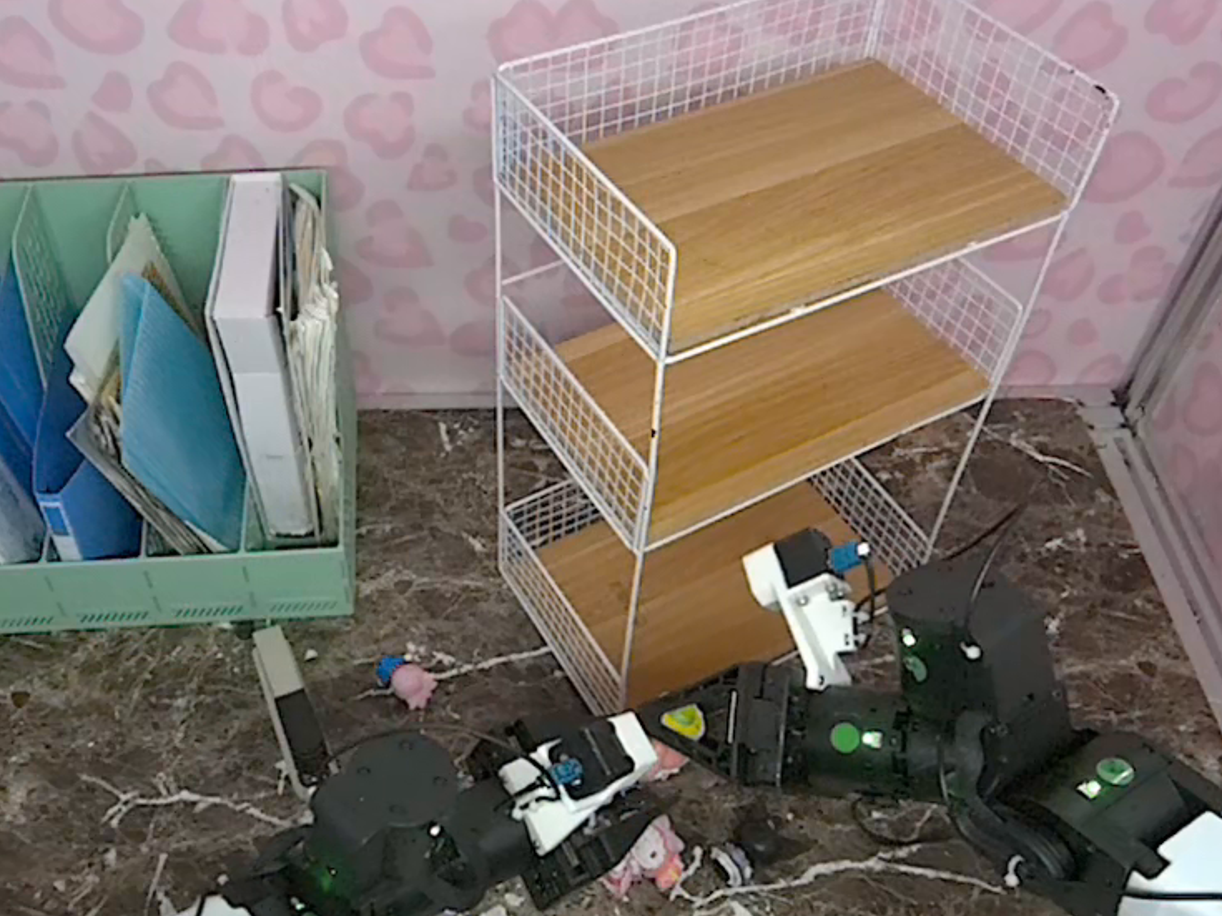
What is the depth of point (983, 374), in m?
0.895
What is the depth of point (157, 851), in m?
0.939
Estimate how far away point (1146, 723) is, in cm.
100.2
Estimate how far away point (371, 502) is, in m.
1.161
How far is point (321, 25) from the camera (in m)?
0.983
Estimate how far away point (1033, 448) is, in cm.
120.2
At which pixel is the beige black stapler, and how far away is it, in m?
(286, 694), 0.976 m
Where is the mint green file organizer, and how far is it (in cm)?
(182, 586), 103.1 cm
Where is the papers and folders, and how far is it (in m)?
(162, 423), 0.957 m
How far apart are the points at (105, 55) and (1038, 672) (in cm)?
82.5
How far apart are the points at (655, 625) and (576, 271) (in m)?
0.409
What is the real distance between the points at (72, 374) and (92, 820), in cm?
34.1
